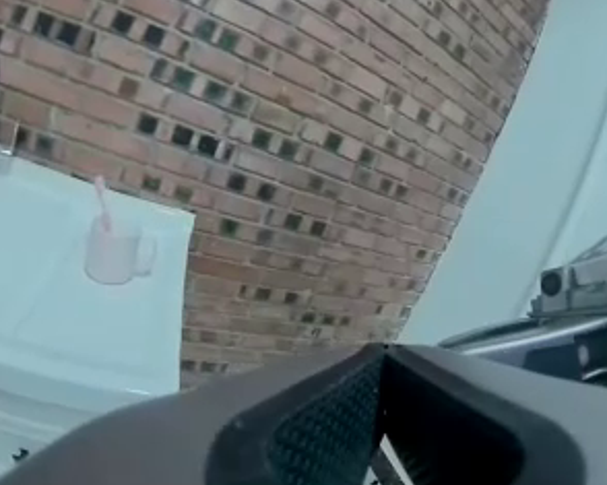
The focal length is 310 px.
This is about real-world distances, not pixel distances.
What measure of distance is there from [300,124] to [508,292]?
777 mm

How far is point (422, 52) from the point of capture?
72.8 centimetres

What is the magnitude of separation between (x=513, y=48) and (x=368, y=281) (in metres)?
0.97

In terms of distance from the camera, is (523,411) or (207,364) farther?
(207,364)

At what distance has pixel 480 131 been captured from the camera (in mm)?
893

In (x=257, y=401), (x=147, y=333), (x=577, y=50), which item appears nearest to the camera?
(x=257, y=401)

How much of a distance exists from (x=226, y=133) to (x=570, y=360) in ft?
2.45

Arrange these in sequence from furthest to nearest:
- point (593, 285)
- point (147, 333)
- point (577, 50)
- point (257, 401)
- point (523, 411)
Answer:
point (577, 50)
point (147, 333)
point (593, 285)
point (257, 401)
point (523, 411)

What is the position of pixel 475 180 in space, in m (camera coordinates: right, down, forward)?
(0.612, -0.212, 0.981)

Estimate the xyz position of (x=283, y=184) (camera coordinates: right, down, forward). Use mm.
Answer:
(-53, -149, 809)

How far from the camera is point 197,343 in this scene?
3.152ft

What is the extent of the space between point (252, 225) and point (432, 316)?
717 millimetres

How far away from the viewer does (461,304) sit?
0.97 meters

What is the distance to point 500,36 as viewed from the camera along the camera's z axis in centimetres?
74.9

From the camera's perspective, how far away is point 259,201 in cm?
81.3

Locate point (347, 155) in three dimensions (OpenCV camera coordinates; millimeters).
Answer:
(116, -235, 818)

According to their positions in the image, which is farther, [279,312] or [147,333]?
[279,312]

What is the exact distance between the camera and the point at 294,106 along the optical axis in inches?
28.50

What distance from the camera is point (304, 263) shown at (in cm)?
93.4

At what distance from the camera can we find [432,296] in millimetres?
1096

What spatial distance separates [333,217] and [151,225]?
0.47 metres

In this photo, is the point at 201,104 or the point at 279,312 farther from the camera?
the point at 279,312

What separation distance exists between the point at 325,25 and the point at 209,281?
0.73 meters
